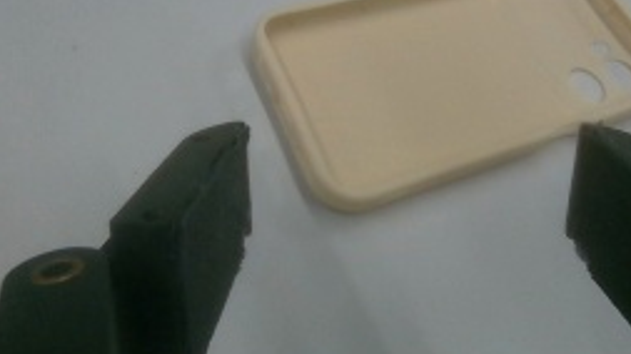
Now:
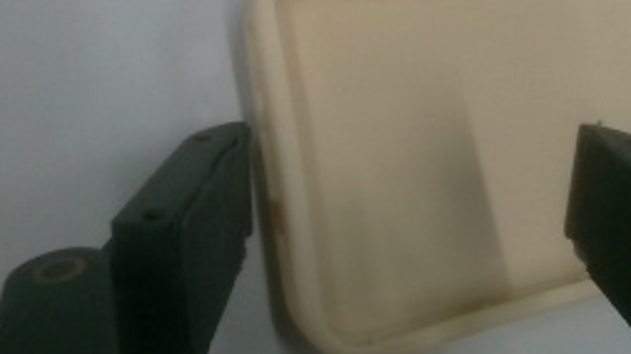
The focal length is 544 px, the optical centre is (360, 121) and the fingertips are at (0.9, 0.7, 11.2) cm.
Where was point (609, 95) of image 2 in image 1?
[485, 62]
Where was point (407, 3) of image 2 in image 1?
[342, 34]
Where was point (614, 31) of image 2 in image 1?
[474, 27]
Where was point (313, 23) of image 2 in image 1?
[292, 56]
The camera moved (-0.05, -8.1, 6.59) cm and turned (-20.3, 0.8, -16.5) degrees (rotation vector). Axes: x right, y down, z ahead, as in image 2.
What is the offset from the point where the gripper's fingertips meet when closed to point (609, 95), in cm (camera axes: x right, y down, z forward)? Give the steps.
Same point in image 1: (485, 62)
Lens distortion: small
Corrected for the turn = (485, 62) rotated by (20.3, -0.8, 16.5) degrees = (531, -104)
Parallax in y = -104 - 95 = -199 px
Pixels from centre = -104 - 121 = -225 px
Depth = (focal length * move down - pixels from centre * move ahead) / parallax = (544 * (-8.1) - (-225) * 6.59) / (-199) = (-4406.4 - (-1482.75)) / (-199) = -2923.65 / (-199) = 14.7 cm
Right of the camera = (x - centre x) * depth / focal length = (609 - 360) * 14.7 / 544 = 6.7 cm
Down from the camera = (y - centre y) * depth / focal length = (95 - 121) * 14.7 / 544 = -0.7 cm
From the fingertips = (right, down, depth) - fingertips = (6.7, -0.7, 14.7) - (0.9, 0.7, 11.2) = (5.8, -1.4, 3.5) cm
Between the fingers? no
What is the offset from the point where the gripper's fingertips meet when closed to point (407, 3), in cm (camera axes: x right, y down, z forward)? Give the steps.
Same point in image 1: (342, 34)
Lens distortion: small
Corrected for the turn = (342, 34) rotated by (20.3, -0.8, 16.5) degrees = (391, -185)
Parallax in y = -185 - 3 = -188 px
Pixels from centre = -185 - 121 = -306 px
Depth = (focal length * move down - pixels from centre * move ahead) / parallax = (544 * (-8.1) - (-306) * 6.59) / (-188) = (-4406.4 - (-2016.54)) / (-188) = -2389.86 / (-188) = 12.7 cm
Right of the camera = (x - centre x) * depth / focal length = (407 - 360) * 12.7 / 544 = 1.1 cm
Down from the camera = (y - centre y) * depth / focal length = (3 - 121) * 12.7 / 544 = -2.8 cm
From the fingertips = (right, down, depth) - fingertips = (1.1, -2.8, 12.7) - (0.9, 0.7, 11.2) = (0.2, -3.5, 1.5) cm
Between the fingers? no
